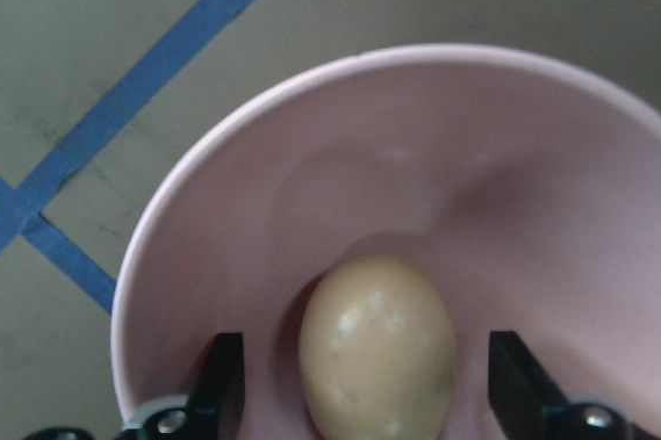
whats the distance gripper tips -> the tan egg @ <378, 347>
0.032 metres

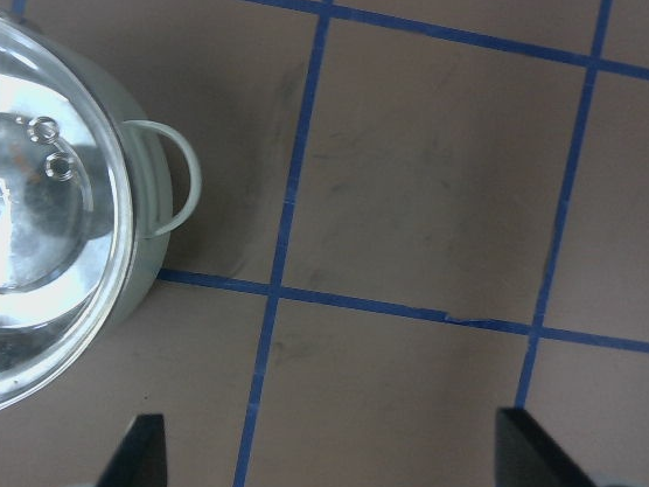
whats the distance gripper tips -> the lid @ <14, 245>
0.328 metres

